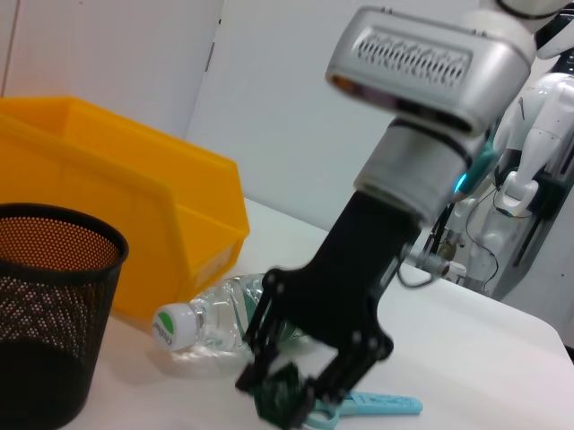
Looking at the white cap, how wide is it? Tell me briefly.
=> About 3.1cm, judging by the image.
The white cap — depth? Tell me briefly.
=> Maybe 37.6cm.
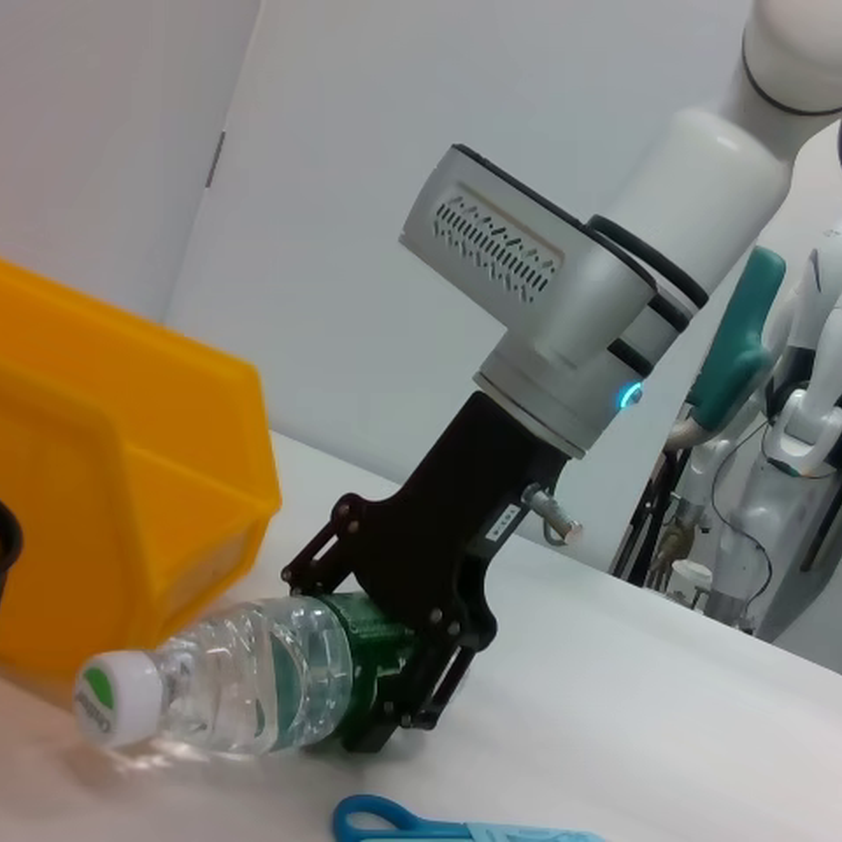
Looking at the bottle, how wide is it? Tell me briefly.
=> About 5.6cm, judging by the image.
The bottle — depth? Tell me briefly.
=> Maybe 41.0cm.
